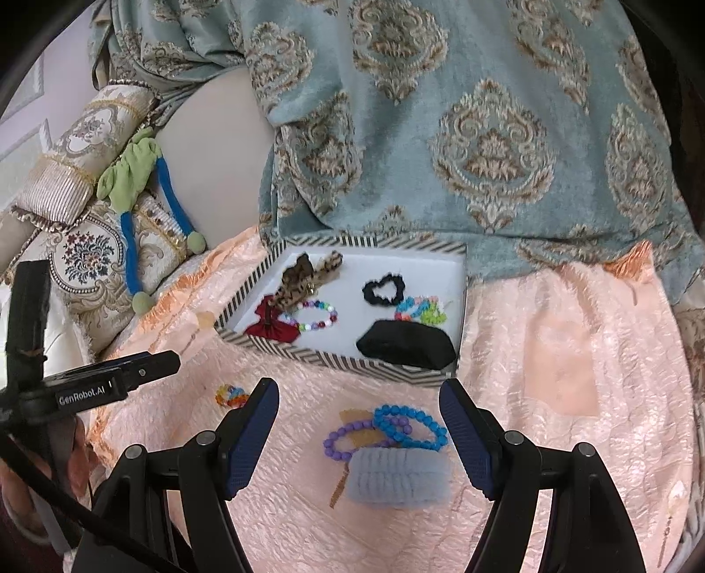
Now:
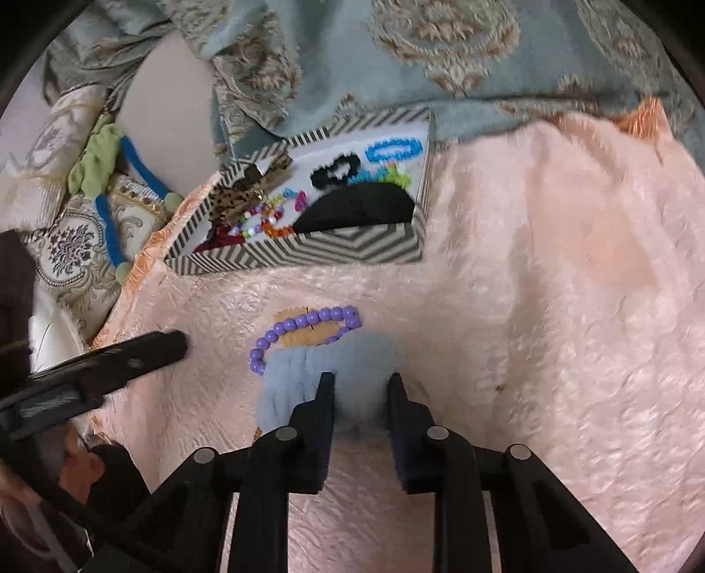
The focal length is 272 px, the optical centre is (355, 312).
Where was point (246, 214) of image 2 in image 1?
[298, 305]
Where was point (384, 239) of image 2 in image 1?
[434, 377]
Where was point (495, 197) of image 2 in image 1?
[504, 345]
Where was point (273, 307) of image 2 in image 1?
[338, 405]
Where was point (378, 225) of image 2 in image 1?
[435, 370]
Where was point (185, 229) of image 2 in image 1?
[234, 299]
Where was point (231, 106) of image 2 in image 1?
[286, 181]
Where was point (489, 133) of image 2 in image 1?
[507, 278]
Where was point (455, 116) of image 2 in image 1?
[482, 252]
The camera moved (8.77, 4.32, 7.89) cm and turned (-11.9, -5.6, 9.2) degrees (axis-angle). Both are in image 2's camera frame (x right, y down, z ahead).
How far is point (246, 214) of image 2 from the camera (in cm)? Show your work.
Match in image 1: (298, 305)
Lens distortion: too large to triangulate
Depth by eye ≈ 31.0 cm
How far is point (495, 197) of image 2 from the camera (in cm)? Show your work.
Match in image 1: (504, 345)
Lens distortion: too large to triangulate
Depth by eye ≈ 18.1 cm
